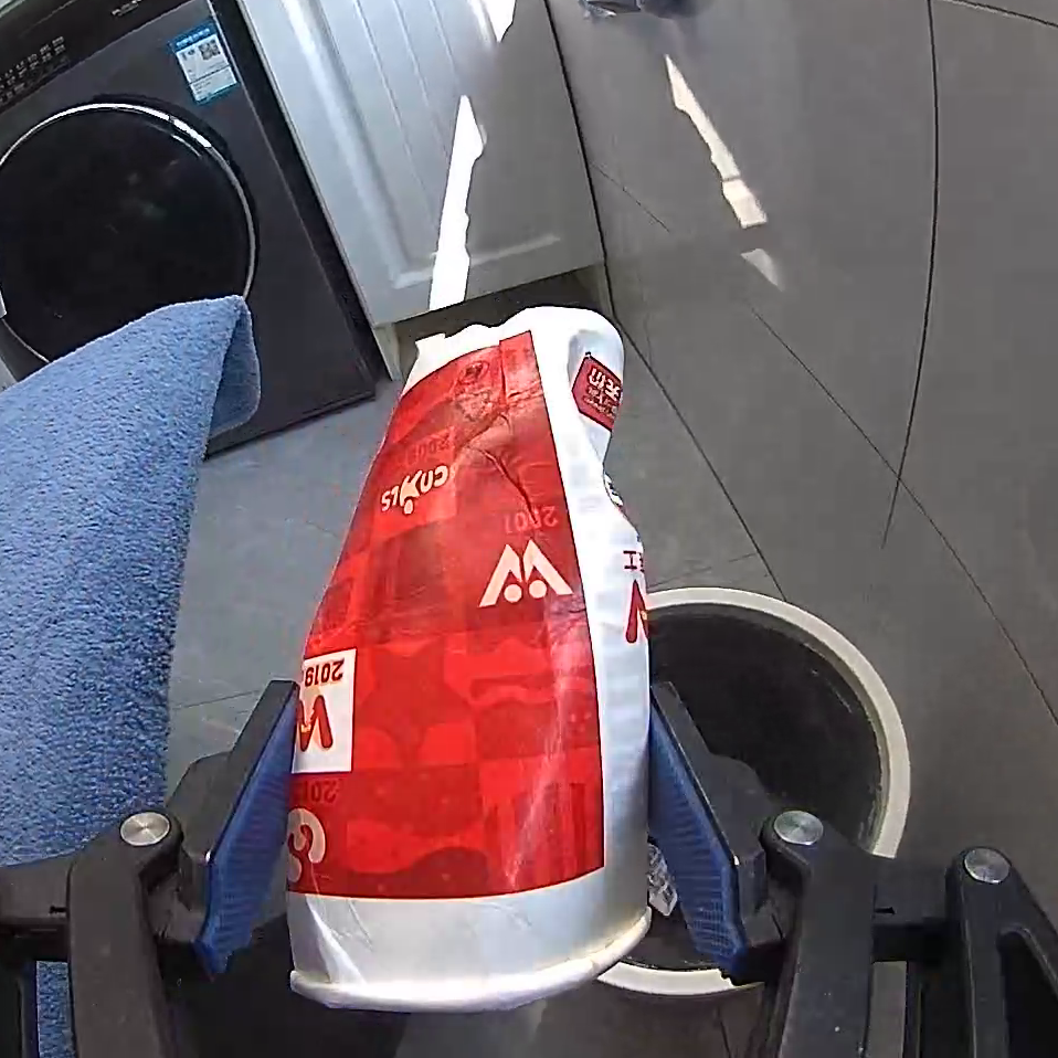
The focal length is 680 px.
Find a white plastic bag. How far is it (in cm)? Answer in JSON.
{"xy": [466, 833], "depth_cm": 8.9}
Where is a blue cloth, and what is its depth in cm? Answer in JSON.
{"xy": [6, 722], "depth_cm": 21.5}
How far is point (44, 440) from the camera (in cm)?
37.6
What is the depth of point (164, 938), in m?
0.06
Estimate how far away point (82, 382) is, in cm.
41.5
